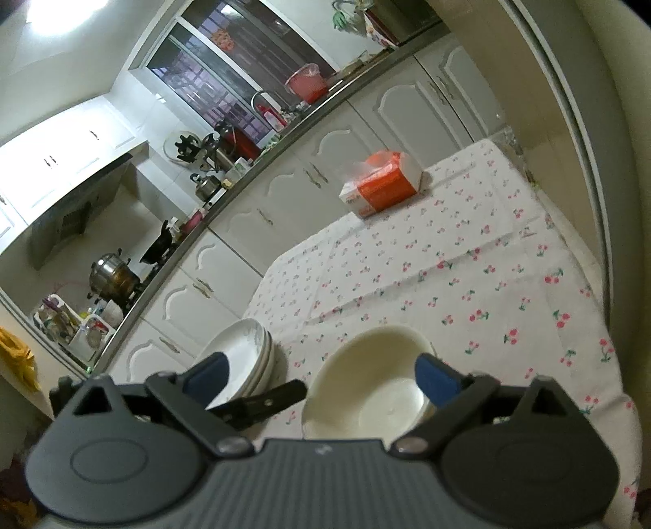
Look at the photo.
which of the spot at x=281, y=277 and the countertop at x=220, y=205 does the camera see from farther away the countertop at x=220, y=205
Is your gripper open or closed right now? My gripper is open.
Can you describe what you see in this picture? A tilted view of a kitchen shows a table with a patterned cloth holding a bowl, stacked dishes and a tissue box, with cabinets, a sink and a stove along the wall behind it and my gripper in the foreground.
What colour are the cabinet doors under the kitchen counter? White
